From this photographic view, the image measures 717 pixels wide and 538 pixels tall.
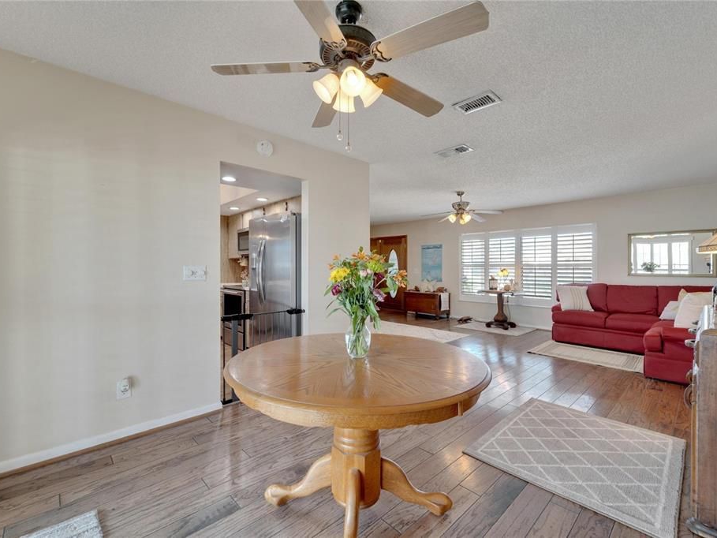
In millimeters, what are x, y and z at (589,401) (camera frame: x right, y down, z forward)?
(2116, 1212, 2895)

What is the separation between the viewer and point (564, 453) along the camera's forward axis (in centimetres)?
208

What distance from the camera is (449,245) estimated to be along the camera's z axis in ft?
25.9

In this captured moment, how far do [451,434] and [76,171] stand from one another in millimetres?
3169

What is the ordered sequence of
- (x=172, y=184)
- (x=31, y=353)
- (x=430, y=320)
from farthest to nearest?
(x=430, y=320) > (x=172, y=184) > (x=31, y=353)

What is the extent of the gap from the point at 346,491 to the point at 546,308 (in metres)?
6.17

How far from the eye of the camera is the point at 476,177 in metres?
4.47

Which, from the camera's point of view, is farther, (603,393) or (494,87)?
(603,393)

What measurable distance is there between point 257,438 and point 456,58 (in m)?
2.82

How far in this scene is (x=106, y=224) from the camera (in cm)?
231

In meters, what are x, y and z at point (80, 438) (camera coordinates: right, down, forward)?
(-1.83, 1.12, 2.21)

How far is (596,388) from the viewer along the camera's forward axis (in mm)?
3217

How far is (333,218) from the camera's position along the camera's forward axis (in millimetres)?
3594

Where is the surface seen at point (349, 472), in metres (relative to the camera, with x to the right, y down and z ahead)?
(-0.03, 0.87, 1.40)

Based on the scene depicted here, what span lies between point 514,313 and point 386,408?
6.62 metres

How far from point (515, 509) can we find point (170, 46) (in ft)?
10.4

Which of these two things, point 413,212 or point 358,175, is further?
point 413,212

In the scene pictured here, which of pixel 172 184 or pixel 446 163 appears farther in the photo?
pixel 446 163

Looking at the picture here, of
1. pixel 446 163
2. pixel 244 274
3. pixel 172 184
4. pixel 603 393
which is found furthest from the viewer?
pixel 244 274

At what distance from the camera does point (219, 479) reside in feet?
6.15

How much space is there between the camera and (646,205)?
514 centimetres

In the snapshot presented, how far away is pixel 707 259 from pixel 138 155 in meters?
7.15

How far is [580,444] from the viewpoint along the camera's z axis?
2.18 meters
